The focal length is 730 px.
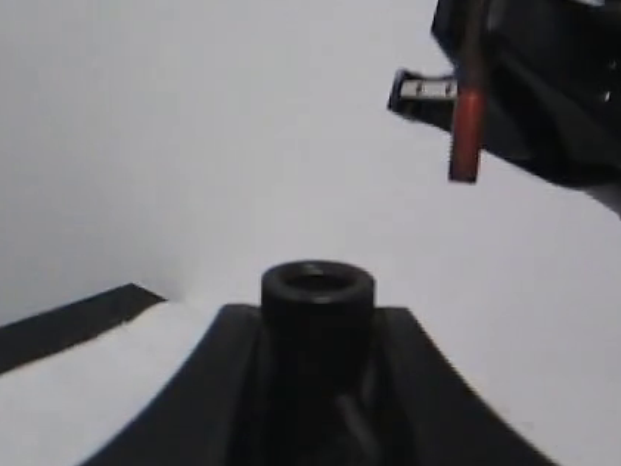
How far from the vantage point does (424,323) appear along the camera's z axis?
0.74 meters

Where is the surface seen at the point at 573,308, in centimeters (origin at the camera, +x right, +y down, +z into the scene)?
(23.3, 6.6, 66.5)

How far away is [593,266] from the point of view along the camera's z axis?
2.117 feet

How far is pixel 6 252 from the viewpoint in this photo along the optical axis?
102.9 centimetres

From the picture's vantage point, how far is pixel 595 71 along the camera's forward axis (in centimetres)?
24.8

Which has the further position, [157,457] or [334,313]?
[334,313]

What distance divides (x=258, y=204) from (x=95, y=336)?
22.2cm

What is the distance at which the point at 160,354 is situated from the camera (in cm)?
77.9

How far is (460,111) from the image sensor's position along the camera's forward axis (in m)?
0.23

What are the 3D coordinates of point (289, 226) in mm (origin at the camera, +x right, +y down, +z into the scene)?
(-22, -7, 782)

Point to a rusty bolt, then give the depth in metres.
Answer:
(468, 81), 0.225 metres

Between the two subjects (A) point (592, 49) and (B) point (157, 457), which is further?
(A) point (592, 49)

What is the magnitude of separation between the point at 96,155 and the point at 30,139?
118 mm

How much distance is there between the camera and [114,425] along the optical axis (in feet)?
2.17

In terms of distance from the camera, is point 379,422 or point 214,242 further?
point 214,242

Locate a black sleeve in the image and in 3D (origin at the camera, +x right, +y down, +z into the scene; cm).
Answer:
(317,401), at (0.1, 2.5, 11.2)

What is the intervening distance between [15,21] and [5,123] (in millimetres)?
140

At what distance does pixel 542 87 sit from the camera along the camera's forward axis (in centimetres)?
23.6

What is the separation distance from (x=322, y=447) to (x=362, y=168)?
24.18 inches
